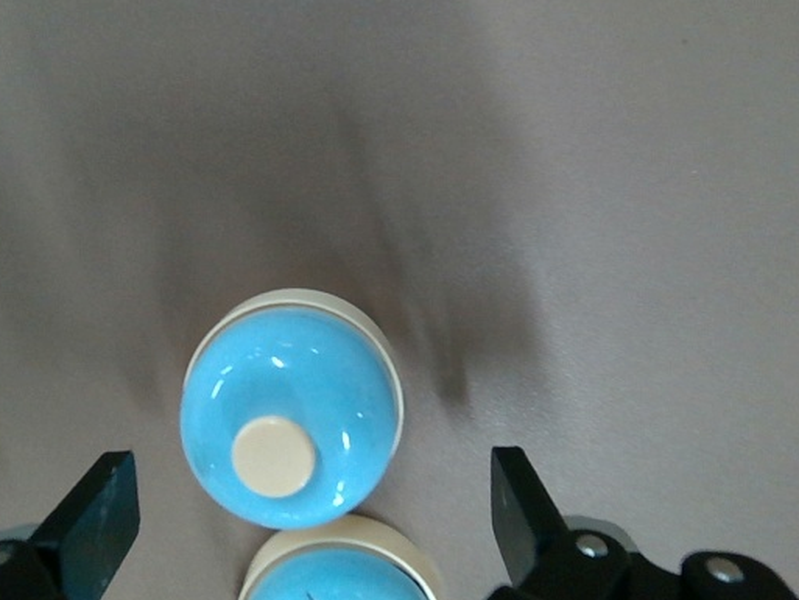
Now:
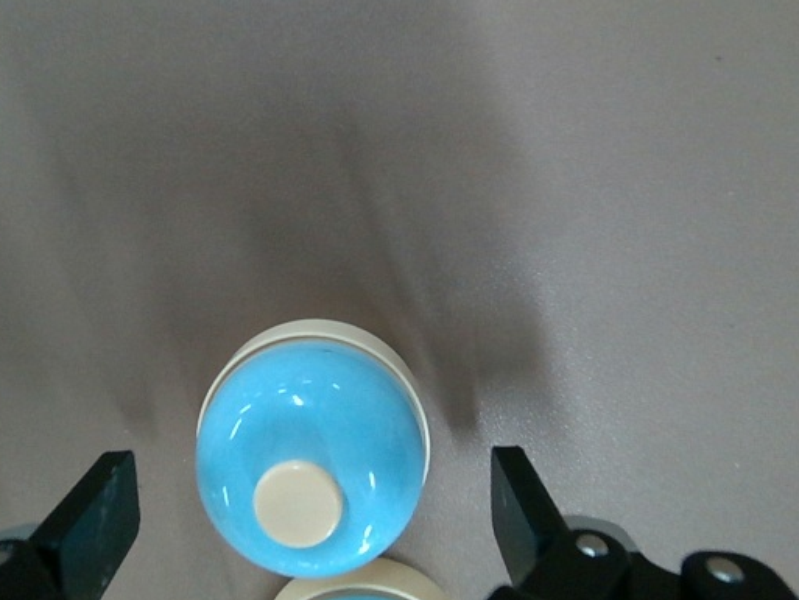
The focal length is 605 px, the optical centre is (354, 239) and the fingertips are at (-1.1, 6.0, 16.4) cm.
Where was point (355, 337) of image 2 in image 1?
[335, 306]
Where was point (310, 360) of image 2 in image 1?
[289, 325]
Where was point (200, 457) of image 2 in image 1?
[184, 414]
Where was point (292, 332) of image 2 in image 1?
[274, 300]
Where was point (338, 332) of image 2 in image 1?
[319, 301]
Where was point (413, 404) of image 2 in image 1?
[387, 369]
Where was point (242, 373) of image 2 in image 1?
[225, 336]
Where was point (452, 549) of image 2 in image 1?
[426, 509]
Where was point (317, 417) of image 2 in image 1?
[293, 378]
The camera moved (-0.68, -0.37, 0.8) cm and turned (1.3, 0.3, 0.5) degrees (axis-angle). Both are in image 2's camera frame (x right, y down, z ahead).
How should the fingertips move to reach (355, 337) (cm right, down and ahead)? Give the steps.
Match in image 1: (335, 306)
Lens distortion: small
Corrected for the turn = (335, 306) rotated by (-1.3, -0.3, -0.5) degrees = (332, 320)
Disparity in x = 332 − 355 = -23 px
Pixels from centre = 332 − 354 = -22 px
Depth = (focal length × move right − pixels from centre × move ahead) ÷ disparity = (605 × (-0.68) − (-22) × 0.8) ÷ (-23) = (-411.4 − (-17.6)) ÷ (-23) = -393.8 ÷ (-23) = 17.1 cm
Right of the camera = (x − centre x) × depth ÷ focal length = (355 − 354) × 17.1 ÷ 605 = 0.0 cm
Down from the camera = (y − centre y) × depth ÷ focal length = (337 − 239) × 17.1 ÷ 605 = 2.8 cm
From the fingertips = (right, down, depth) − fingertips = (0.0, 2.8, 17.1) − (-1.1, 6.0, 16.4) = (1.1, -3.2, 0.7) cm
Would closing now pinch that exact spot? no
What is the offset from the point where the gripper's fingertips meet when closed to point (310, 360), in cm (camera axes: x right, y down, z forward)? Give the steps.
Match in image 1: (289, 325)
Lens distortion: small
Corrected for the turn = (289, 325) rotated by (-1.3, -0.3, -0.5) degrees = (286, 340)
Disparity in x = 286 − 310 = -24 px
Pixels from centre = 286 − 354 = -68 px
Depth = (focal length × move right − pixels from centre × move ahead) ÷ disparity = (605 × (-0.68) − (-68) × 0.8) ÷ (-24) = (-411.4 − (-54.4)) ÷ (-24) = -357 ÷ (-24) = 14.9 cm
Right of the camera = (x − centre x) × depth ÷ focal length = (310 − 354) × 14.9 ÷ 605 = -1.1 cm
Down from the camera = (y − centre y) × depth ÷ focal length = (360 − 239) × 14.9 ÷ 605 = 3.0 cm
From the fingertips = (right, down, depth) − fingertips = (-1.1, 3.0, 14.9) − (-1.1, 6.0, 16.4) = (0.0, -3.0, -1.5) cm
Would closing now pinch that exact spot? no
